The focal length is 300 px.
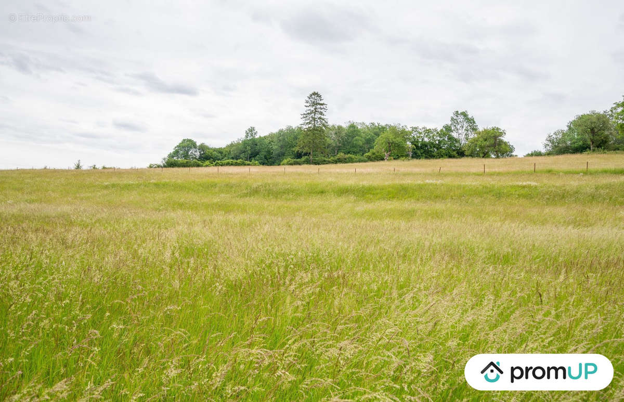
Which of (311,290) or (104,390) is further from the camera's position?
(311,290)

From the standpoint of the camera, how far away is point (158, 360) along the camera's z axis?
2291 mm

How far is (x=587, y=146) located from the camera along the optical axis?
79.6m

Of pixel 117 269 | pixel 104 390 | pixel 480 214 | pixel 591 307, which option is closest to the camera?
pixel 104 390

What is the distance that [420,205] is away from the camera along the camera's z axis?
60.8 feet

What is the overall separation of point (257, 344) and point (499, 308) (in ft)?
9.27

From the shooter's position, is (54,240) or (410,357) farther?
(54,240)

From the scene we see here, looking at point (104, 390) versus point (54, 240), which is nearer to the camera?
point (104, 390)

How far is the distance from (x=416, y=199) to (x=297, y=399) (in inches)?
850

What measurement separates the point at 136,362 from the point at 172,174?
40285 millimetres

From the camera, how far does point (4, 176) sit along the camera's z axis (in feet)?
122

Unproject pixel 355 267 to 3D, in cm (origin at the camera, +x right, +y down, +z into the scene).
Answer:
(72, 110, 497)

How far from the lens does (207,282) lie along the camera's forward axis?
4.02 metres

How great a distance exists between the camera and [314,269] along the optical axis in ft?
15.8

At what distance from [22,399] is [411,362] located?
255 cm

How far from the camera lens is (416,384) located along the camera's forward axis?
2104 mm

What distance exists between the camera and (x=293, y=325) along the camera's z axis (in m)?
3.00

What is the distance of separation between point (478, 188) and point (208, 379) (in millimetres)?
25521

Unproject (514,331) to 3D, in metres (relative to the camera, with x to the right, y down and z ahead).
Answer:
(1.85, 1.20, 2.74)

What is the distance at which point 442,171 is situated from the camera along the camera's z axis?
120 feet

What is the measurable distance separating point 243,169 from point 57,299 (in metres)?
46.3

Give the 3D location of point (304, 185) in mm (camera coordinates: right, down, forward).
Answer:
(-693, -1433, 27438)

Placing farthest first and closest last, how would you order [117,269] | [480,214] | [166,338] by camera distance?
1. [480,214]
2. [117,269]
3. [166,338]
